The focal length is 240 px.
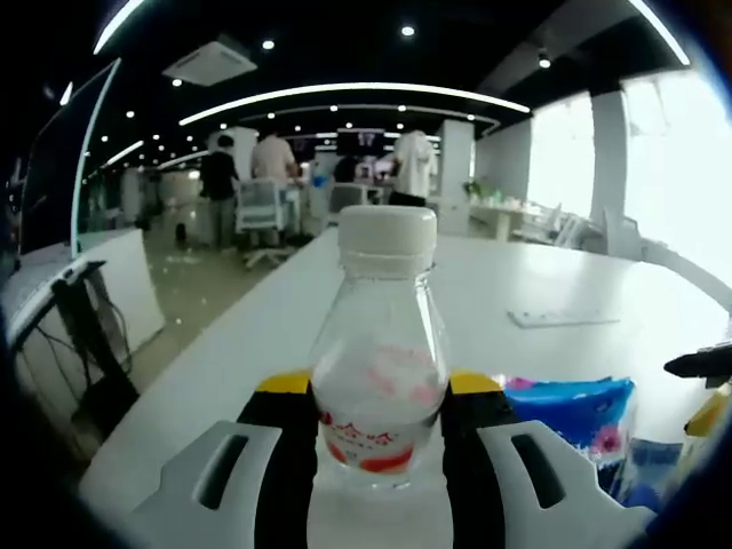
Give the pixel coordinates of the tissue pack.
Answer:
(572, 410)

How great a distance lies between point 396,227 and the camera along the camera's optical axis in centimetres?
6.5

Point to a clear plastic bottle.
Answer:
[379, 366]

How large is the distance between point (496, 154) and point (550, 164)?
2158 millimetres

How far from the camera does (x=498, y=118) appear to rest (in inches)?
166.70

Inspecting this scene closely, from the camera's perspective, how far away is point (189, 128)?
3.502 m

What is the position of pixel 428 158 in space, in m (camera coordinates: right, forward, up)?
(0.540, 2.282, 1.120)

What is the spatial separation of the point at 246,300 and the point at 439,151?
5759mm

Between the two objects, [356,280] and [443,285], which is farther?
[443,285]

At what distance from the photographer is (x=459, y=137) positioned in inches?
188.95

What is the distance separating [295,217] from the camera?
3.300m

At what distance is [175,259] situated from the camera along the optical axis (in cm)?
275.2

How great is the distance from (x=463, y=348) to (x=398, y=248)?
25.4 centimetres

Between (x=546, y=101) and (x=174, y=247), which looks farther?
(x=174, y=247)

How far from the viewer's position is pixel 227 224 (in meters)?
2.683

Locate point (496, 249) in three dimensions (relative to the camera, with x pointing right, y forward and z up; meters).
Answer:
(0.406, 0.742, 0.059)

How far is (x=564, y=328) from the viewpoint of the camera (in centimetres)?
29.8

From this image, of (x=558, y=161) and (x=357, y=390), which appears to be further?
(x=558, y=161)

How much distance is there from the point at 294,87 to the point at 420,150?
272.5 cm
